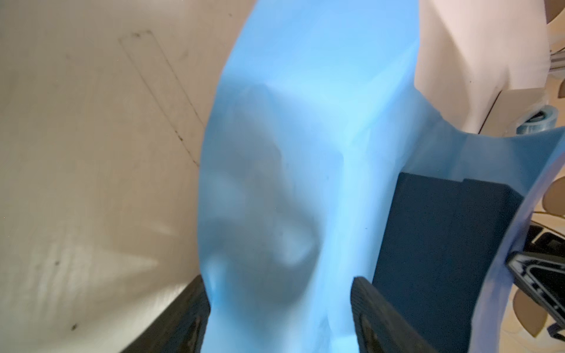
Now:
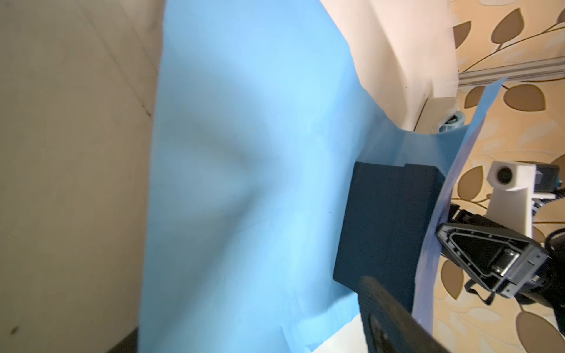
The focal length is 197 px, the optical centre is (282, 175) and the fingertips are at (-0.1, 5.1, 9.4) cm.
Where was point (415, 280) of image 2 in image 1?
[476, 310]
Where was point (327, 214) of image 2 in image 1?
[364, 230]
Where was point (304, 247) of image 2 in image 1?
[336, 264]
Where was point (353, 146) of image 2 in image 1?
[399, 155]
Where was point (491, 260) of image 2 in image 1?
out of view
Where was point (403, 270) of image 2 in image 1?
[458, 296]
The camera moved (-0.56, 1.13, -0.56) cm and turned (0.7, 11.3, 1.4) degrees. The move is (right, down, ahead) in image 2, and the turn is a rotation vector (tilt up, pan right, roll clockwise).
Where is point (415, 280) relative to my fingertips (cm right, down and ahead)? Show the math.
Match in image 1: (476, 310)
Lens distortion: small
With the camera's turn undone = (476, 310) rotated by (-0.7, -11.3, -1.4) degrees = (415, 289)
Disparity in y = 289 - 280 = 9 px, too small to triangulate
Depth ~ 15.5 cm
Right of the camera ~ 10.6 cm
Down from the camera ~ 7.7 cm
From the fingertips = (right, down, depth) - fingertips = (10.6, 7.7, 15.5) - (-0.1, 5.1, 9.4) = (10.7, 2.6, 6.1) cm
Between the fingers? no
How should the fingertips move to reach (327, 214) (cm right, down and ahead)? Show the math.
Match in image 1: (364, 230)
Lens distortion: small, but non-square pixels can throw off triangulation
Depth ~ 18.7 cm
Right of the camera ~ 4.3 cm
Down from the camera ~ 3.4 cm
From the fingertips = (right, down, depth) - fingertips = (4.3, 3.4, 18.7) - (-0.1, 5.1, 9.4) = (4.4, -1.7, 9.3) cm
Between the fingers? no
